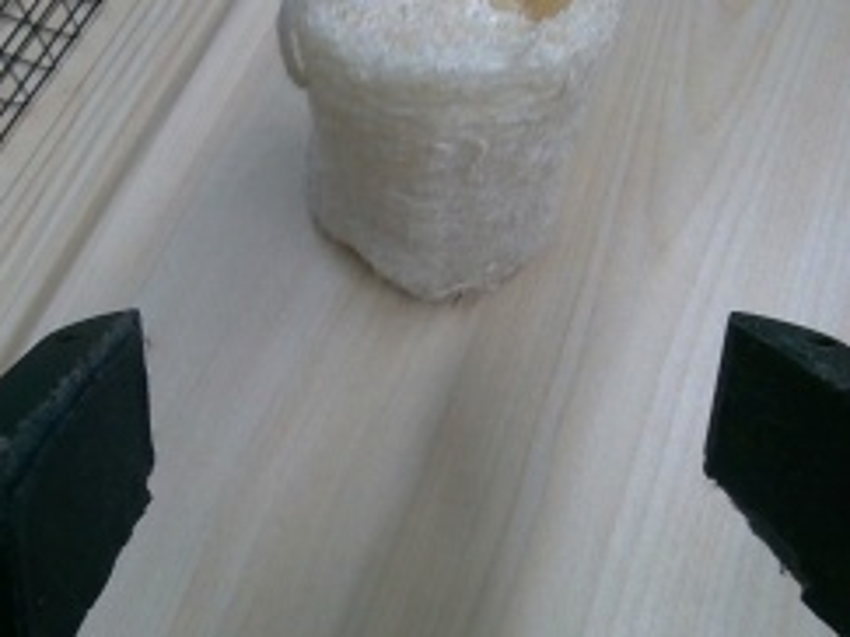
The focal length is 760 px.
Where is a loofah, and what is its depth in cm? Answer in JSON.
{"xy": [445, 82], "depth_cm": 12.0}
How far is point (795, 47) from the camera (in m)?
0.222
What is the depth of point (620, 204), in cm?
20.4
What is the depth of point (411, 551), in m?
0.172
